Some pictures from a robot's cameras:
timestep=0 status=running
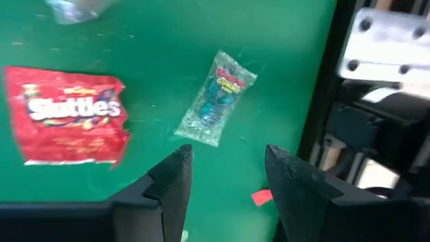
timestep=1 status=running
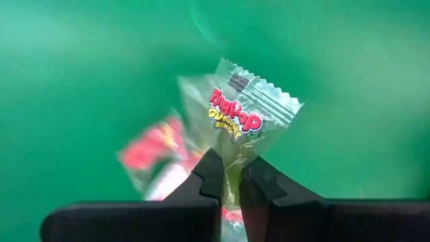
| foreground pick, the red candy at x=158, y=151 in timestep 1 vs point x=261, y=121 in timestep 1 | point x=261, y=121 in timestep 1 |
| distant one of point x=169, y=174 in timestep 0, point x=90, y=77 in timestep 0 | point x=90, y=77 in timestep 0 |
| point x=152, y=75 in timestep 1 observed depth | 15.8 cm |
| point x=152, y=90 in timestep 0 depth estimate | 16.5 cm |
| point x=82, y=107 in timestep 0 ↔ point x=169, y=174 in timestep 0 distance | 11.4 cm |
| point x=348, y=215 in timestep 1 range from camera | 3.5 cm |
